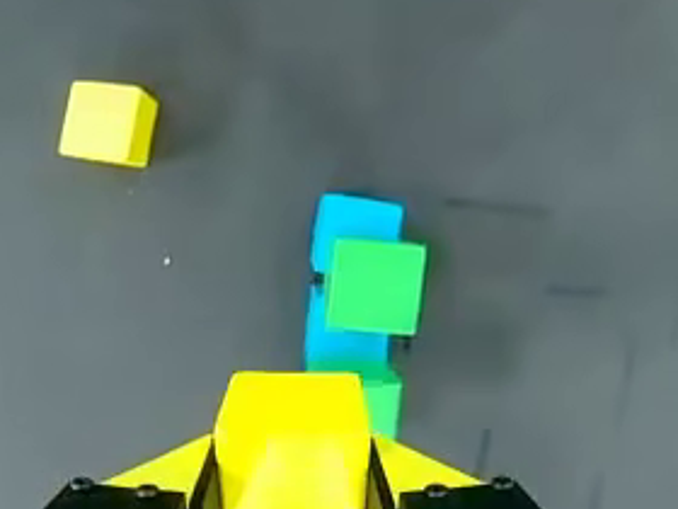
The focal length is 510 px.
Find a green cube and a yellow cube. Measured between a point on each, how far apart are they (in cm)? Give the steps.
Green cube: pixel (376, 287), depth ≈ 16.5 cm
Yellow cube: pixel (296, 459), depth ≈ 9.3 cm
Difference in the image plane ≈ 3.8 cm
Depth difference = 16.5 - 9.3 = 7.2 cm
Total distance = √(difference in the image plane² + depth difference²) = √(3.8² + 7.2²) = 8.1 cm
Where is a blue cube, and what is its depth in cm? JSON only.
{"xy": [357, 221], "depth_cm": 19.1}
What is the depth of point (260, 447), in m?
0.092
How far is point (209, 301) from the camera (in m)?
0.223
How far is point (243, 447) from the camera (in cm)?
9.2
